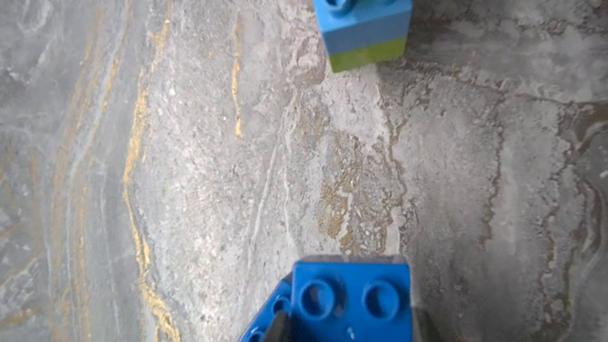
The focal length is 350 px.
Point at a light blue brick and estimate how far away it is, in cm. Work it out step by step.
Position in the image: (364, 15)
Edge pixels: (319, 27), (412, 4)
Size in the image = sqrt((412 - 319)^2 + (27 - 4)^2) = 96 px
Actual size ≈ 3.1 cm
Distance = focal length * actual size / size in the image = 350 * 3.1 / 96 = 11.3 cm
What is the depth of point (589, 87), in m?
0.188
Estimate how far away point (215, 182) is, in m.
0.186
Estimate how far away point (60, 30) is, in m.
0.206
